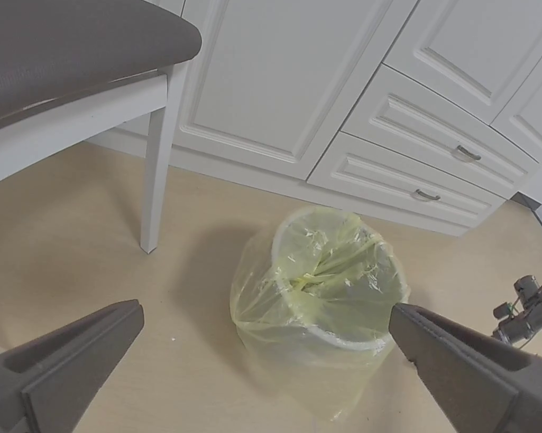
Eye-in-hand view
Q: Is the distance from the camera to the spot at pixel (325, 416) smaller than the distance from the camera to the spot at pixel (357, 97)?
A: Yes
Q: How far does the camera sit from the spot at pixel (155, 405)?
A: Depth: 38.1 centimeters.
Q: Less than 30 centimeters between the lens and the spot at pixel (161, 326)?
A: No
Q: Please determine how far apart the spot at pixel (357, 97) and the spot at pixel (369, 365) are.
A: That's roughly 50.1 centimeters.
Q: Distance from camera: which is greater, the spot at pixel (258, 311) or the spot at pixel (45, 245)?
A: The spot at pixel (45, 245), I'd say.
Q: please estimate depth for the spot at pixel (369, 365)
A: Maybe 32.2 centimeters.
